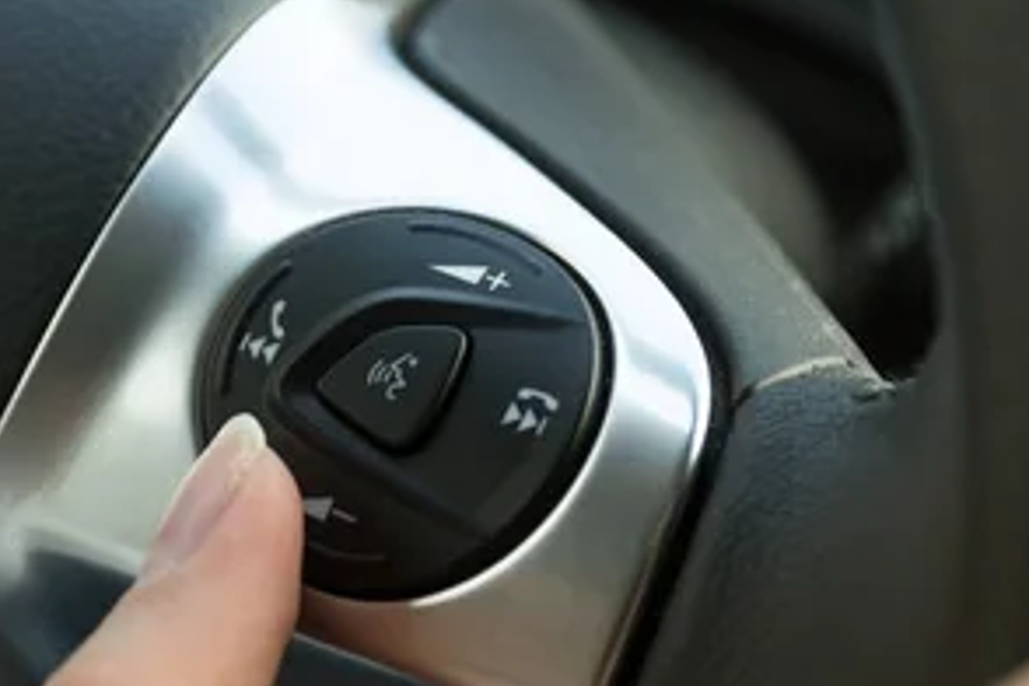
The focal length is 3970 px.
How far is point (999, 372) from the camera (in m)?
0.321
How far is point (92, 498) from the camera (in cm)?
37.2
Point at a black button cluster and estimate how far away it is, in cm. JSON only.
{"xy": [414, 393], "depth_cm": 36.5}
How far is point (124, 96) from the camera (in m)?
0.391
